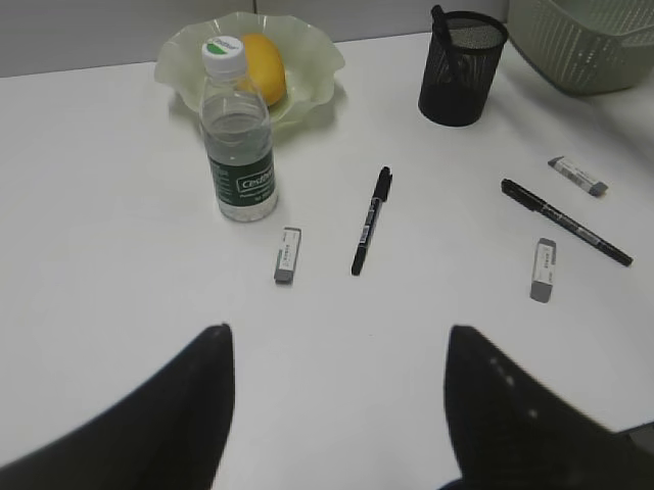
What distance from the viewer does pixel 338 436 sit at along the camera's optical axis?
0.36 meters

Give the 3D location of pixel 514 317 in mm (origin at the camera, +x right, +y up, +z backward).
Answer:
(159, -78, -429)

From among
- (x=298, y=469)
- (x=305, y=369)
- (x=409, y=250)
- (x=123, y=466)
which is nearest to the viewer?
(x=123, y=466)

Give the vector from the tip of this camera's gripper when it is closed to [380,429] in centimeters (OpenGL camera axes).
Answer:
(3.6, -11.4, -24.3)

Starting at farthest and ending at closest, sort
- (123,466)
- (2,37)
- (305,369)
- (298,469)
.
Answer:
(2,37) > (305,369) > (298,469) > (123,466)

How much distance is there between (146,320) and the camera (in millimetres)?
415

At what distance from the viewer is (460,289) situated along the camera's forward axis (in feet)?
1.46

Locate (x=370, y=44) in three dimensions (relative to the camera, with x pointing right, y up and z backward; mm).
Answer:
(61, 258, -714)

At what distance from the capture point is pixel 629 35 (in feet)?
1.84

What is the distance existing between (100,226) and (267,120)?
0.640ft

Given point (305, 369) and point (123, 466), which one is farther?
point (305, 369)

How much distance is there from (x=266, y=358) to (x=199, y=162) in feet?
0.80

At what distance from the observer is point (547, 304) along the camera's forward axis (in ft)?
1.44

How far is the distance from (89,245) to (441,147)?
0.38m

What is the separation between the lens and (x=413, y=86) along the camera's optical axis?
65.0 centimetres

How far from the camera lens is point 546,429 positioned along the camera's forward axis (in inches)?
2.98

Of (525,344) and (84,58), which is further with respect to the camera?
(84,58)

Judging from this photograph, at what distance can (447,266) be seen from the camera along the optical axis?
461 millimetres

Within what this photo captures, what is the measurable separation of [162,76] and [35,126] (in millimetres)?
159

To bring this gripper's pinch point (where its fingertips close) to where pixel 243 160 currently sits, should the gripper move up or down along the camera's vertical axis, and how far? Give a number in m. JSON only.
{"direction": "up", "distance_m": 0.088}

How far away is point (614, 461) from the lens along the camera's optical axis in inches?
2.63

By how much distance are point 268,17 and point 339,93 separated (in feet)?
0.41

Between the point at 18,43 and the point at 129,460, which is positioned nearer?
the point at 129,460

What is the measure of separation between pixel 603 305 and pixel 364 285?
0.21 metres

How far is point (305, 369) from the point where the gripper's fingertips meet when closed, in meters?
0.28

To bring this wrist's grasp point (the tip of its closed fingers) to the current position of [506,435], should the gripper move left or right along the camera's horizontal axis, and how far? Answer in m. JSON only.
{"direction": "right", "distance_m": 0.027}

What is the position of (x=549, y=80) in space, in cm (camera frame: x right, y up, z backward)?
(29.2, 19.3, -66.6)
